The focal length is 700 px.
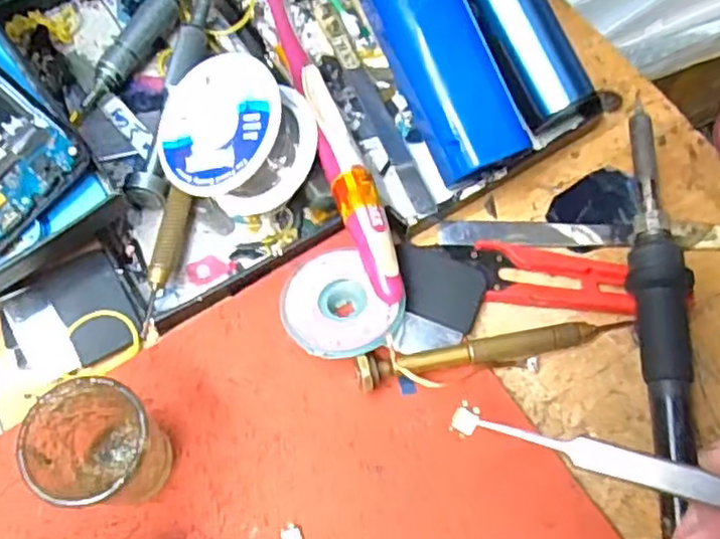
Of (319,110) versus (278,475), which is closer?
(278,475)

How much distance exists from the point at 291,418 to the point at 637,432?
126 mm

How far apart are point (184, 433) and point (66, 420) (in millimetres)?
43

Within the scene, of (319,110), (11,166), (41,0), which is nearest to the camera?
(11,166)

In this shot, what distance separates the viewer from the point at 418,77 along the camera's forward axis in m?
0.267

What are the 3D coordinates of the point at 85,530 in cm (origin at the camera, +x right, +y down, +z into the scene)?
(-9.3, 8.9, 23.6)

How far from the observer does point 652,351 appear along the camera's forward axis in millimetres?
247

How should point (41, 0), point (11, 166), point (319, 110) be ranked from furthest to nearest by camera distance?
point (41, 0)
point (319, 110)
point (11, 166)

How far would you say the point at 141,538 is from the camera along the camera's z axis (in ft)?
0.772

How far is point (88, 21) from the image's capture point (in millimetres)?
320

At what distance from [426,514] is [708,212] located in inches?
6.66

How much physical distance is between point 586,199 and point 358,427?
13.3 cm

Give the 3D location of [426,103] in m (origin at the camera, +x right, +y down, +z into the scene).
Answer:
(0.025, -0.064, 0.266)

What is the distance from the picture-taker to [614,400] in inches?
10.18

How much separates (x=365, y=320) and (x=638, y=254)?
0.343 ft

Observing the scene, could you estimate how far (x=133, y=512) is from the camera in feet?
0.786

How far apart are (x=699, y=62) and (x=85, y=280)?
370 millimetres

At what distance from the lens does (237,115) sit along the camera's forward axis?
0.256 metres

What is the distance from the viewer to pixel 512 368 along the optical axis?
263 mm

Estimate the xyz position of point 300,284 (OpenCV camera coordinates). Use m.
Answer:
(-0.022, 0.005, 0.261)

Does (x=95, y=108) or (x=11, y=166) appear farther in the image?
(x=95, y=108)

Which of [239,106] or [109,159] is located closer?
[239,106]

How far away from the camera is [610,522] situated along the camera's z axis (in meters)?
0.241
